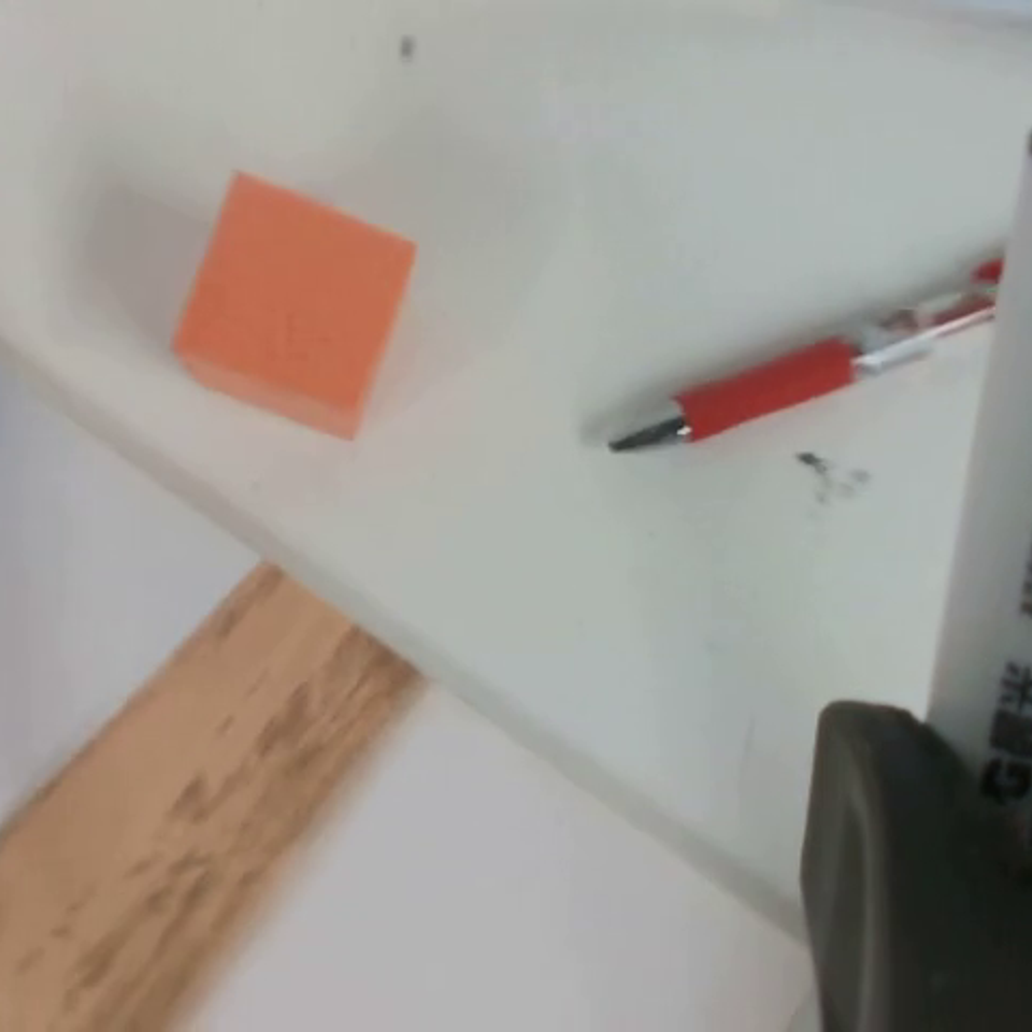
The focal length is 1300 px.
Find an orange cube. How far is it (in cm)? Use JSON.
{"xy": [293, 299], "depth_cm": 24.4}
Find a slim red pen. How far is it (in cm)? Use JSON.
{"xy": [798, 385], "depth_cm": 28.6}
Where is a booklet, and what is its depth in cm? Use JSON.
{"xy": [29, 564], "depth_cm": 25.8}
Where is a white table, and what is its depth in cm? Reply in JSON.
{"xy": [572, 194], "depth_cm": 27.9}
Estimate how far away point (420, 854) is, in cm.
27.1
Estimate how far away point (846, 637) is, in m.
0.283
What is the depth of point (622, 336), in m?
0.280
